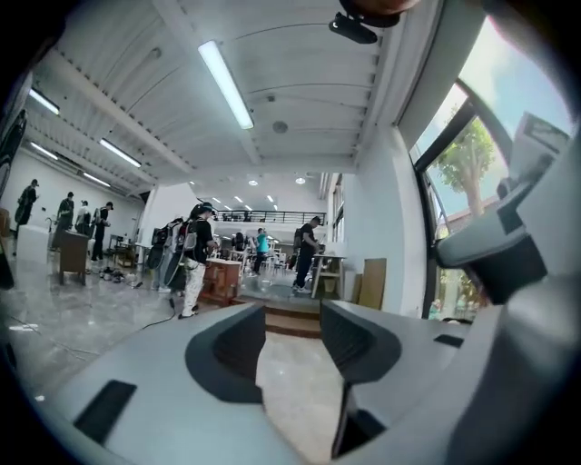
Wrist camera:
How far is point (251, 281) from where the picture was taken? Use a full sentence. The camera is separated from point (251, 281) by 3.17 m.
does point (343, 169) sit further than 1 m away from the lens Yep.
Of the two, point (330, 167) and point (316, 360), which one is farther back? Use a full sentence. When point (330, 167) and point (316, 360) are compared by camera distance, the farther is point (330, 167).
